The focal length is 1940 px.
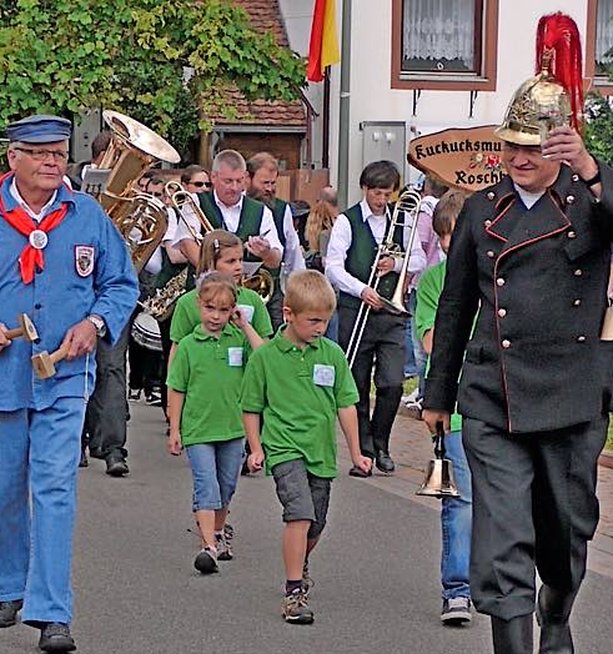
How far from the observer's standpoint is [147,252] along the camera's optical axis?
12.4m

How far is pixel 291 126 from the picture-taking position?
3110 centimetres

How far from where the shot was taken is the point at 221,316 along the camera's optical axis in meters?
9.19

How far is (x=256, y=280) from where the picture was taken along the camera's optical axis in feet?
40.1

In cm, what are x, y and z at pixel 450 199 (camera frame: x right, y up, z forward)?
(67, 59, 903)

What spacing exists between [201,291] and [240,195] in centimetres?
275

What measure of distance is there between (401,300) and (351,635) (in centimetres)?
529

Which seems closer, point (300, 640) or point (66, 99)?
point (300, 640)

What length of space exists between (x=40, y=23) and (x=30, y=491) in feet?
57.0

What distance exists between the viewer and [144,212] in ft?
39.9

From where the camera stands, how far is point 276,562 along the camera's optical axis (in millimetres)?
9126

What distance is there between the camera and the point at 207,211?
11981 mm

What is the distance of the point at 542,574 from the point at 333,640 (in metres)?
1.13

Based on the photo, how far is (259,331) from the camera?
9.93 meters

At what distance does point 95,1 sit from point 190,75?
3598 mm

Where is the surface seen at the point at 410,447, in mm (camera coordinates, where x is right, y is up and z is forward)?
(738, -857, 13815)

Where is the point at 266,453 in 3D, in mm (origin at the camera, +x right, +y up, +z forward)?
(-164, -520, 7958)

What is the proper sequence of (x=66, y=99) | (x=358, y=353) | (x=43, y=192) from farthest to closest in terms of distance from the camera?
(x=66, y=99) → (x=358, y=353) → (x=43, y=192)

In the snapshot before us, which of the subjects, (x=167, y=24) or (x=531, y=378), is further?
(x=167, y=24)

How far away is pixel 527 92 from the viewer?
20.2 feet

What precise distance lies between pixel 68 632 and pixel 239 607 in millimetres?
1124

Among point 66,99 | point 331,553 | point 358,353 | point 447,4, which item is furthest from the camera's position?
point 447,4

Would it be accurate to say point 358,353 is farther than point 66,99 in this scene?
No
